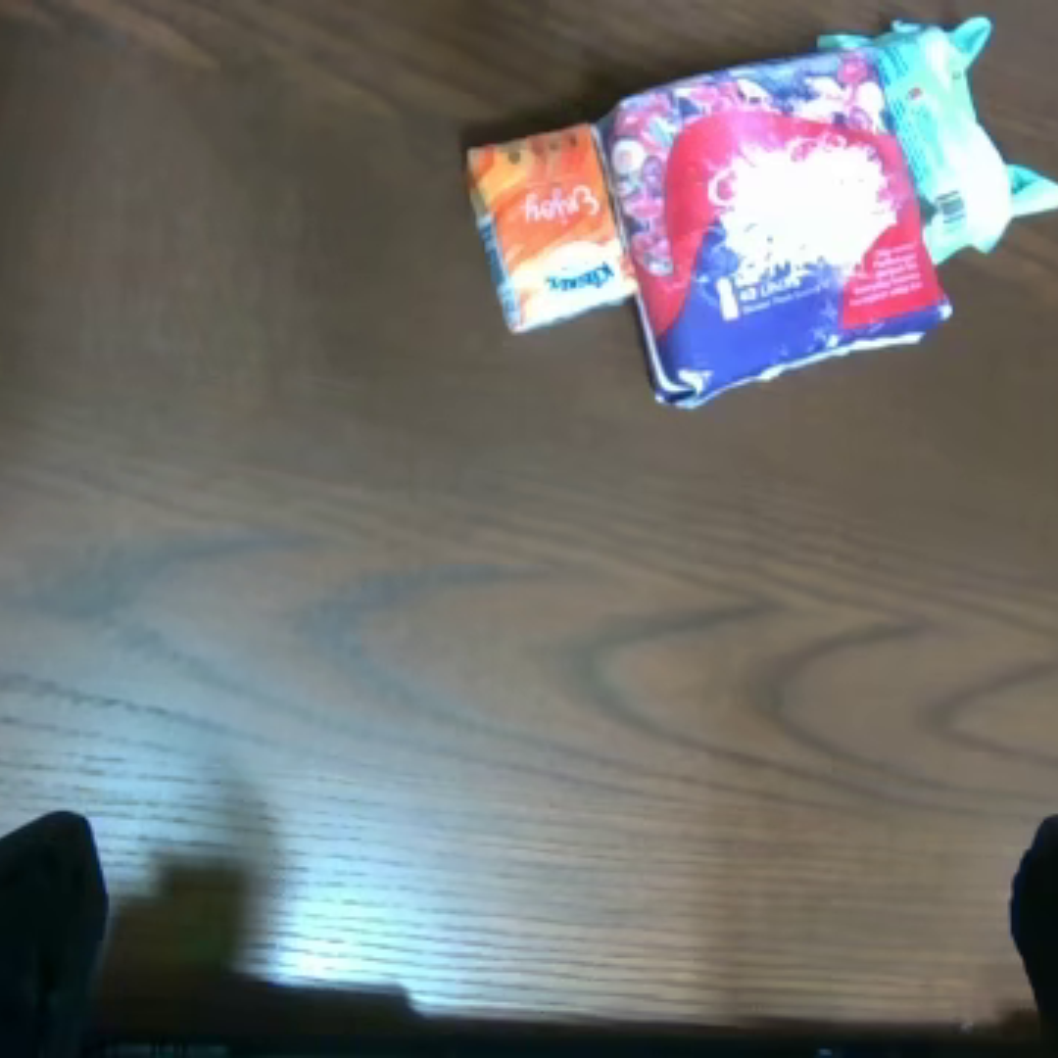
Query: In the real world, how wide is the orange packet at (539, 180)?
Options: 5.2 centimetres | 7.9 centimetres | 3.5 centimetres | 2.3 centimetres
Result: 5.2 centimetres
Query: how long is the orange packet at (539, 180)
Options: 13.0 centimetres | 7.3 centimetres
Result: 7.3 centimetres
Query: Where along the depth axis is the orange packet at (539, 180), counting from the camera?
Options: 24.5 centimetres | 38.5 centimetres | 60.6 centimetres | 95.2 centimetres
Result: 38.5 centimetres
